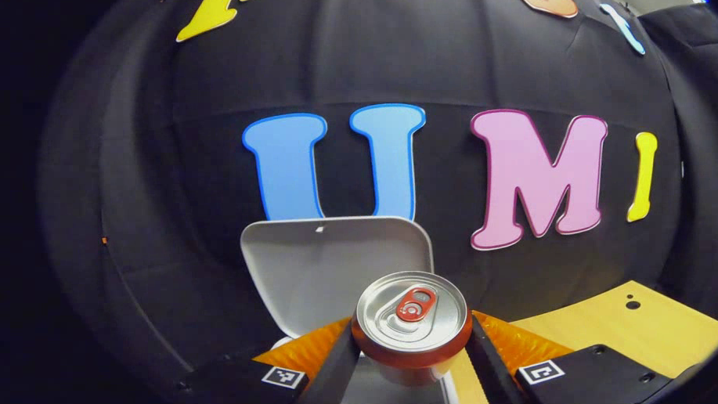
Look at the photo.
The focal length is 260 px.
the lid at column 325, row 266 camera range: 0.235 m
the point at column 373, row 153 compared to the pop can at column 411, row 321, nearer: the pop can at column 411, row 321
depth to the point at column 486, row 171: 0.420 m
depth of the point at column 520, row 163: 0.398 m
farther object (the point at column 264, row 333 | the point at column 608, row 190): the point at column 264, row 333
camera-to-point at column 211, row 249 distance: 0.507 m
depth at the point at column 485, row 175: 0.423 m
